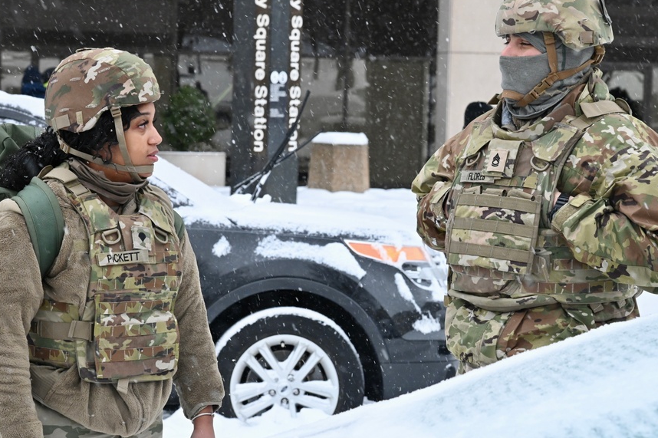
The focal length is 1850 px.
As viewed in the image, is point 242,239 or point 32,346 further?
point 242,239

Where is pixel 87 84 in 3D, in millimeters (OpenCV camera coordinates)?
(-580, -322, 4432)

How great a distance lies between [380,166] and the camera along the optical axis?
110 feet

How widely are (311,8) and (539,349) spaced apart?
28.7 metres

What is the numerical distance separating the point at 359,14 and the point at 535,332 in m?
27.5

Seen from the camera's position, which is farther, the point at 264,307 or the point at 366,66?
the point at 366,66

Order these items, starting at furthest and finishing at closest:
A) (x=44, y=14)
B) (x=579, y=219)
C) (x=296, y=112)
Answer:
(x=44, y=14) → (x=296, y=112) → (x=579, y=219)

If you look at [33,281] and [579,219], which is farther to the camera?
[579,219]

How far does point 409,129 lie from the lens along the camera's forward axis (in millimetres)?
33179

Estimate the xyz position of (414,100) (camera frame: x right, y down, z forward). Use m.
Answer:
(1.53, -2.12, 32.93)

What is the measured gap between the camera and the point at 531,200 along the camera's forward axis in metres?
5.20

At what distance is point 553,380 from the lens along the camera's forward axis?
329 centimetres

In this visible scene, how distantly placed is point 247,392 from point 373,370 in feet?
2.35

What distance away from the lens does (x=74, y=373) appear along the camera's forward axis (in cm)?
431

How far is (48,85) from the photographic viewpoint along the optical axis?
15.0 feet

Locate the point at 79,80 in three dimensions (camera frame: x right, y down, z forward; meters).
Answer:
(-0.60, -0.33, 4.45)

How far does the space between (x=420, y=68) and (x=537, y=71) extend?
27478 mm

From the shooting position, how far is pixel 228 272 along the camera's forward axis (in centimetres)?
941

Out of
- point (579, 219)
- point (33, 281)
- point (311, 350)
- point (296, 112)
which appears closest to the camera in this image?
point (33, 281)

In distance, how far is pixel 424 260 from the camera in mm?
10024

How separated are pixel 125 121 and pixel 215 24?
2725 cm

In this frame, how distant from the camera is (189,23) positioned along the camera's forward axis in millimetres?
31485

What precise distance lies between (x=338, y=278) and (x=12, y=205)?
546cm
